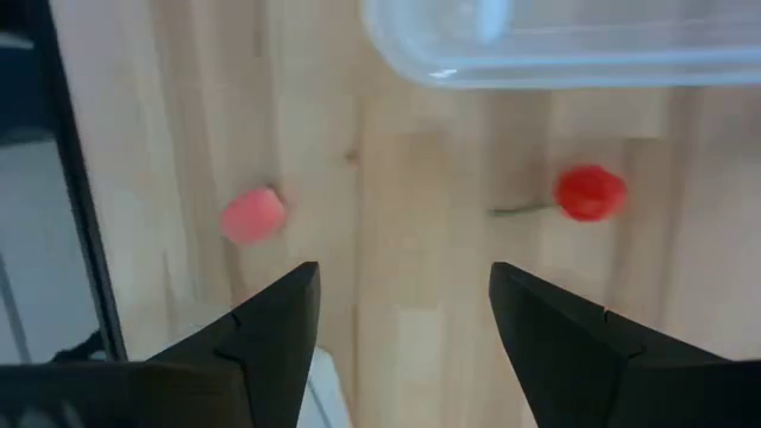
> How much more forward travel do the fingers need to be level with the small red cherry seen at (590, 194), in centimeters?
about 6.4 cm
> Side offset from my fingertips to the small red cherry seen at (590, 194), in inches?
3.2 in to the right
